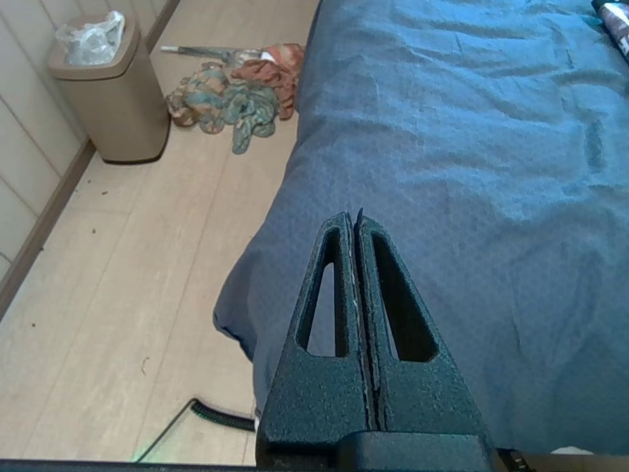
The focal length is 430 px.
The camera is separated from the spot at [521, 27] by 454 mm.
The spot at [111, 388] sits 856 mm from the camera.
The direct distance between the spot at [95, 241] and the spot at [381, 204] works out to 938 mm.
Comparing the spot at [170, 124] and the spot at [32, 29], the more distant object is the spot at [170, 124].
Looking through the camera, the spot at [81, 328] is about 927 mm away.
